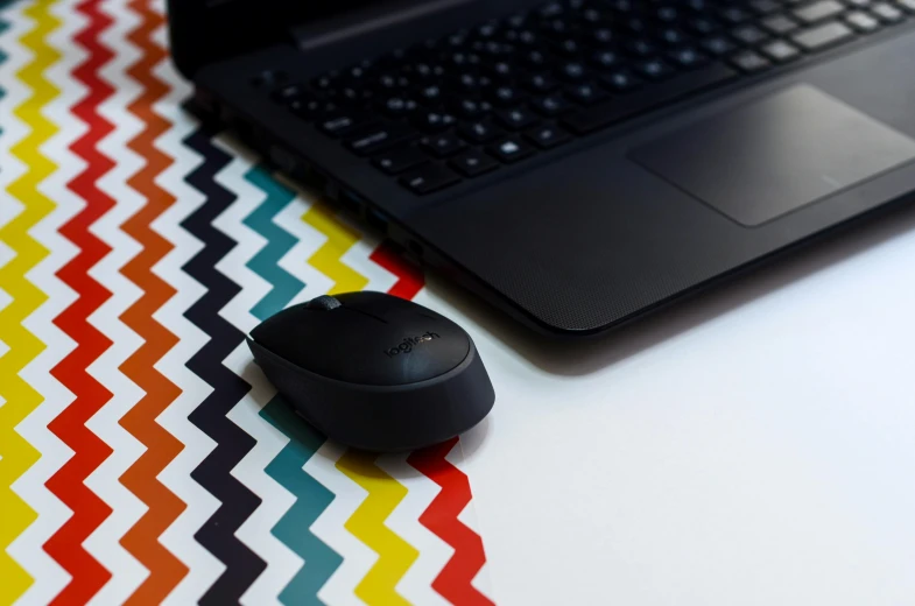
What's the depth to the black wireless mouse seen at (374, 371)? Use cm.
57
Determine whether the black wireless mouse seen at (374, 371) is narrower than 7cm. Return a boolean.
true
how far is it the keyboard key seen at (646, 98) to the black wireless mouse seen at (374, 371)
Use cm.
23
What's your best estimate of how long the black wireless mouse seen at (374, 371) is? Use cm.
9
